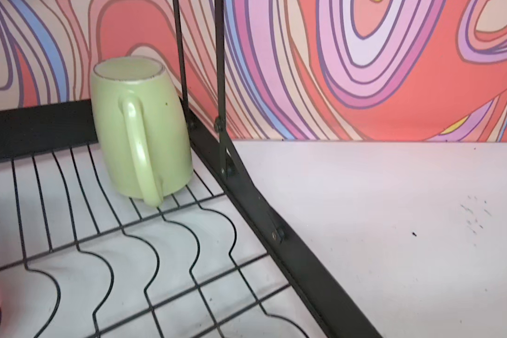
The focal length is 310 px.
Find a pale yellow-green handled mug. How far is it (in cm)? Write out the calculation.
Position in the image: (136, 107)
Edge pixels: (126, 56), (157, 205)
Span in pixels = √((157 - 126)² + (205 - 56)²) = 152 px
Actual span ≈ 12.7 cm
Distance = focal length × actual span / span in pixels = 310 × 12.7 / 152 = 25.9 cm
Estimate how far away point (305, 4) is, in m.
0.406
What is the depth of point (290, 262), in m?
0.256
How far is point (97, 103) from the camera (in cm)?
26.4
